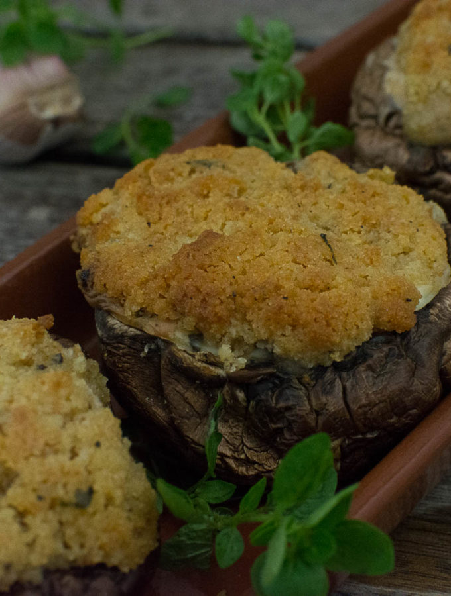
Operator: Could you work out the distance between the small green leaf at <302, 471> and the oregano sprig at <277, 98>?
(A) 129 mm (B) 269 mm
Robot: A
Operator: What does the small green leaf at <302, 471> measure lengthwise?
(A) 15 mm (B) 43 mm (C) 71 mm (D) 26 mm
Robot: A
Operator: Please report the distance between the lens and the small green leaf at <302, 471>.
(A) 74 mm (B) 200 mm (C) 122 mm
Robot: B
